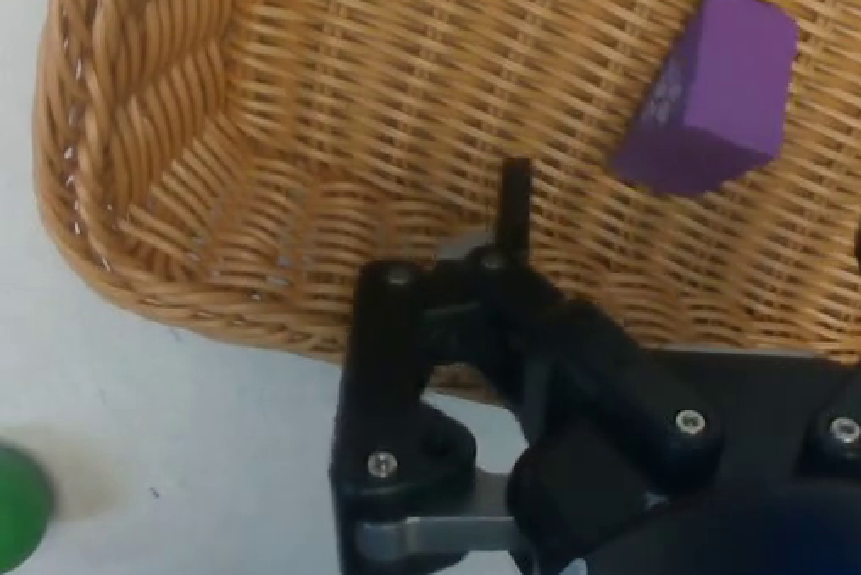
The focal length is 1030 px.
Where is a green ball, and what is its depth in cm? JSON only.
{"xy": [16, 508], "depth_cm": 33.8}
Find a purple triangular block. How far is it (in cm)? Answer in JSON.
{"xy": [709, 92], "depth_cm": 25.8}
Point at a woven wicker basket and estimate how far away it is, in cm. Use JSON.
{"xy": [202, 175], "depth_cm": 27.5}
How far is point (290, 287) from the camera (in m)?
0.268
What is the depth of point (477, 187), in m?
0.302
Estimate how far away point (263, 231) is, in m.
0.276
